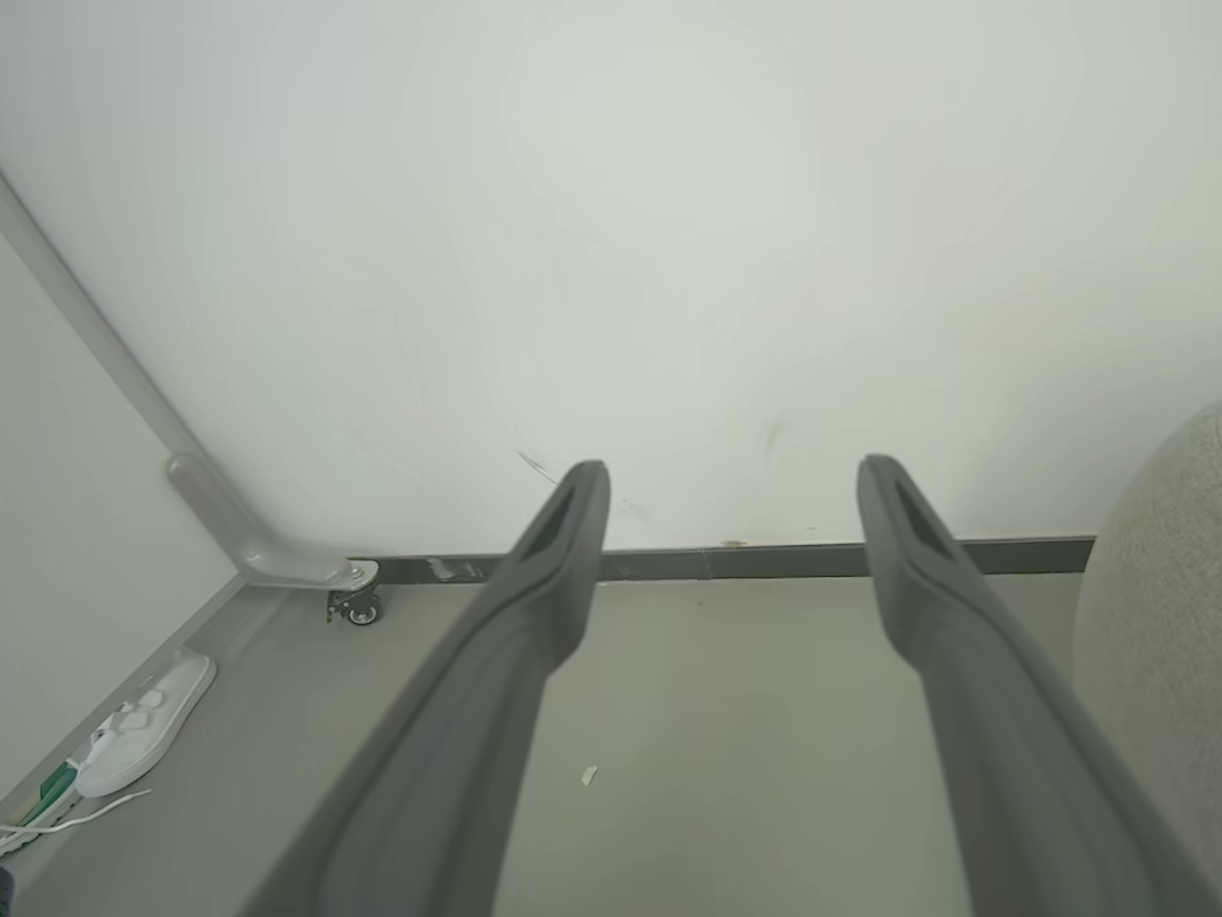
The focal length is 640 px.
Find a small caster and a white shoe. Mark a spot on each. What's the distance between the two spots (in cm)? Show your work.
Small caster: at (358, 609), depth: about 78.2 cm
White shoe: at (135, 732), depth: about 67.7 cm
Difference across the image: about 23.1 cm
Depth difference = 78.2 - 67.7 = 10.5 cm
Total distance = sqrt(difference across the image^2 + depth difference^2) = sqrt(23.1^2 + 10.5^2) = 25.4 cm
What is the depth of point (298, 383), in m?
0.672
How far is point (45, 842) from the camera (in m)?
0.618
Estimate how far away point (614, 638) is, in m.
0.684
